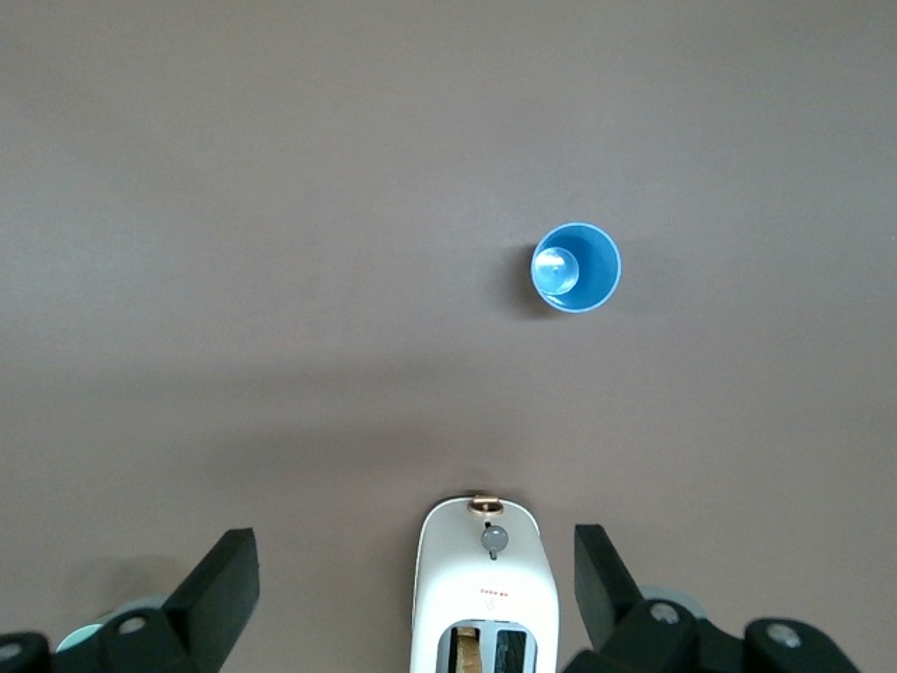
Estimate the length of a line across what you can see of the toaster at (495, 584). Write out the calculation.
Actual size ≈ 13.3 cm
Endpoints: (414, 584), (555, 584)
Size in the image = 555 − 414 = 141 px
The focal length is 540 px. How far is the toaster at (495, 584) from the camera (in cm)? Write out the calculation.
Distance = focal length × actual size / size in the image = 540 × 13.3 / 141 = 50.9 cm
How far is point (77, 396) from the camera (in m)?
0.63
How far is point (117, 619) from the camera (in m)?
0.10
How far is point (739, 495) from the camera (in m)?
0.63
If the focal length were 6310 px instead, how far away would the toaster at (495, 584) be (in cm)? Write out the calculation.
Distance = focal length × actual size / size in the image = 6310 × 13.3 / 141 = 595.2 cm
